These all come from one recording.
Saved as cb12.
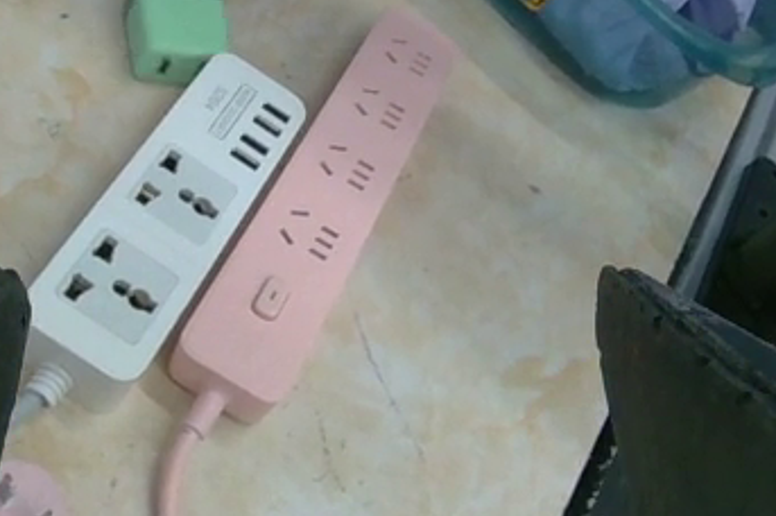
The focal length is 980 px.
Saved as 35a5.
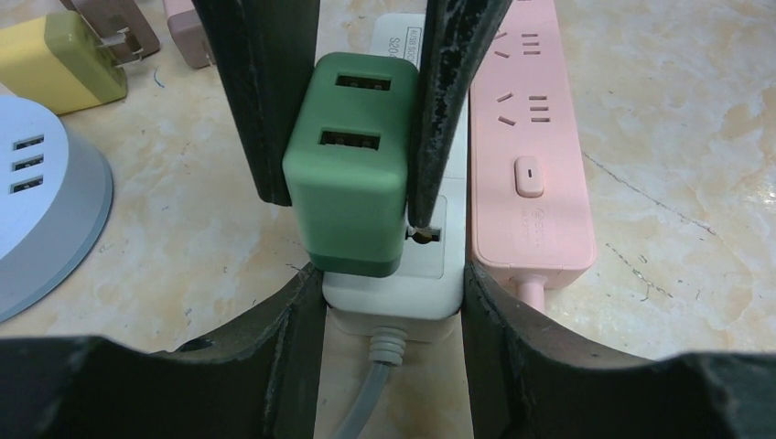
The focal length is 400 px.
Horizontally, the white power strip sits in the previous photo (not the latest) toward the left.
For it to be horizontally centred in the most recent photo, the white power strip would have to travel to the right.
